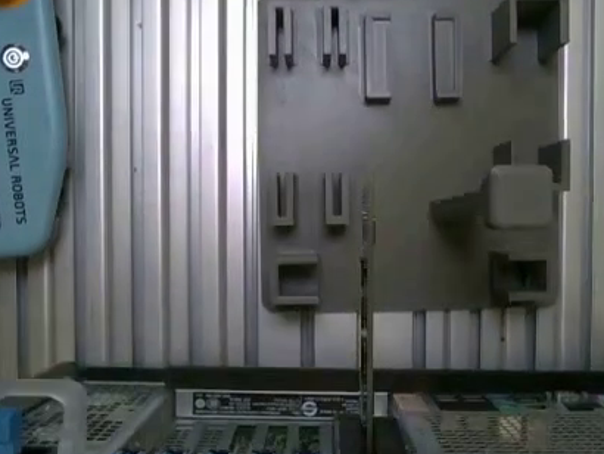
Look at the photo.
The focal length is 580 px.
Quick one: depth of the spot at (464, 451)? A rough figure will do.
Around 28 centimeters.

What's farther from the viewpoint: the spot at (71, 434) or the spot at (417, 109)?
The spot at (417, 109) is the farther one.

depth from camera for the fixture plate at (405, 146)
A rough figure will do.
Looks like 40 centimeters.

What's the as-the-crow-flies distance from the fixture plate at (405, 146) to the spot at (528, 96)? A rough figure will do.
Roughly 9 centimeters in a straight line.

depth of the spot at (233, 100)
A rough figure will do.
41 centimeters or so.

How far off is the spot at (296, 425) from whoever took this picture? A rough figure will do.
The camera is 37 centimeters from the spot at (296, 425).

